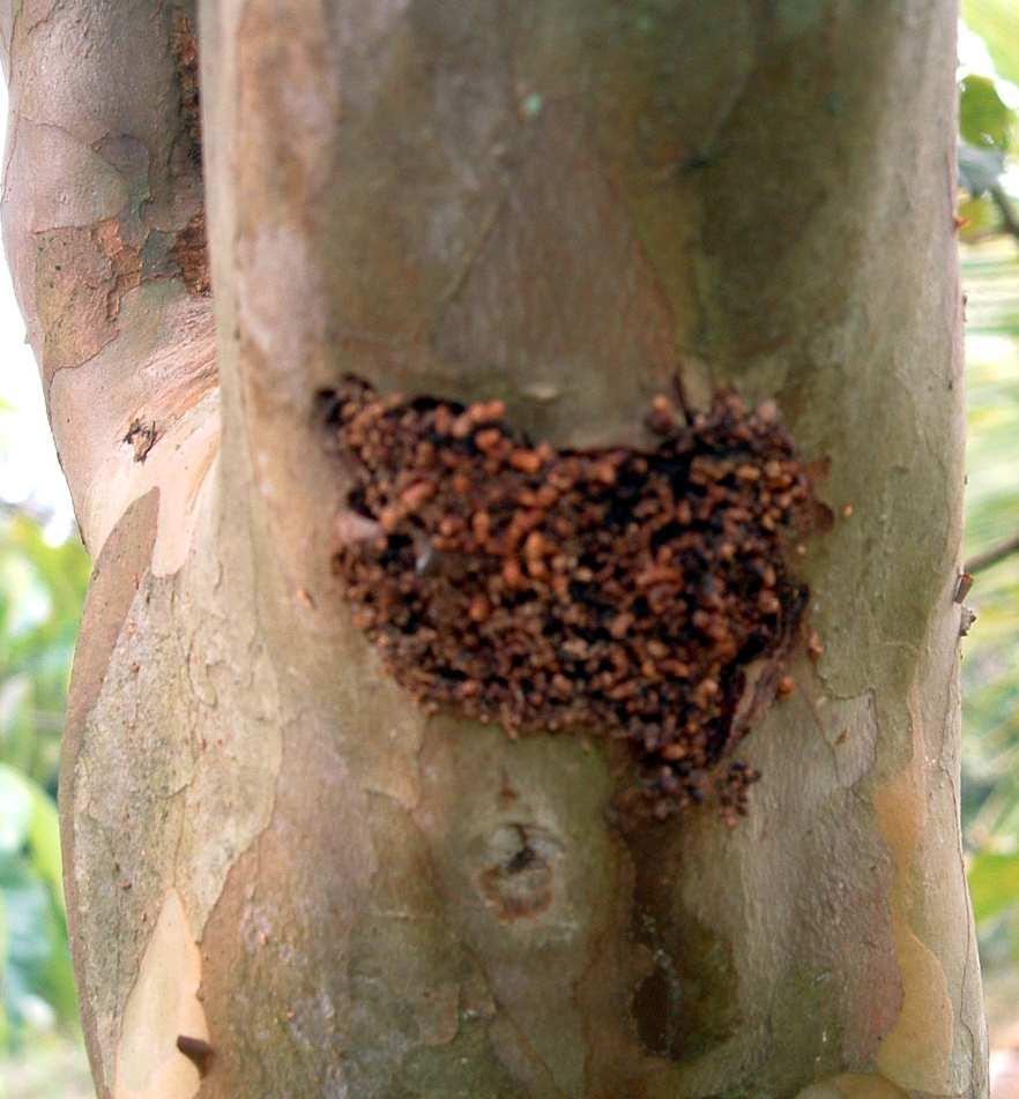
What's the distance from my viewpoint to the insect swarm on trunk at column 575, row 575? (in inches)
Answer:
13.9 in
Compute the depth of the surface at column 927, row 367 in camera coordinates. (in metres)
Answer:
0.372 m
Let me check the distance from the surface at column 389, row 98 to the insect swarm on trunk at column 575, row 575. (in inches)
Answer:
4.0 in
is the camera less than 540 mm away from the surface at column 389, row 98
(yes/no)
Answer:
yes
